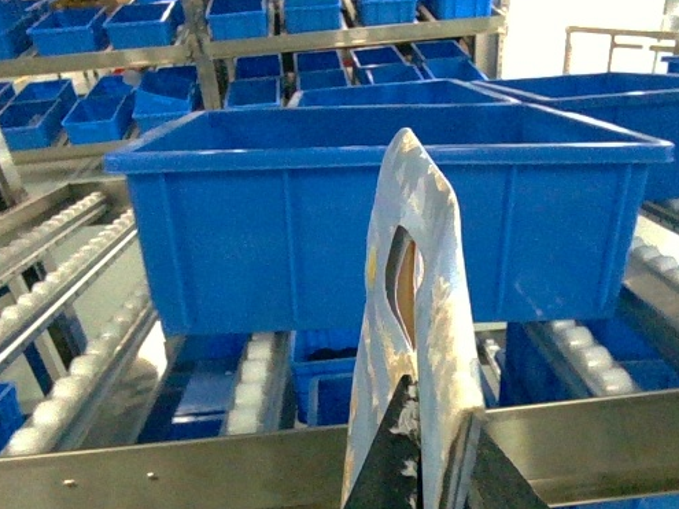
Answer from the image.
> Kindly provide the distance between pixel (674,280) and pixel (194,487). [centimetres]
~53.9 centimetres
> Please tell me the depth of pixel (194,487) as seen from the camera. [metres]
~0.394 metres
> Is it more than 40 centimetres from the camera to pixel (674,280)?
yes
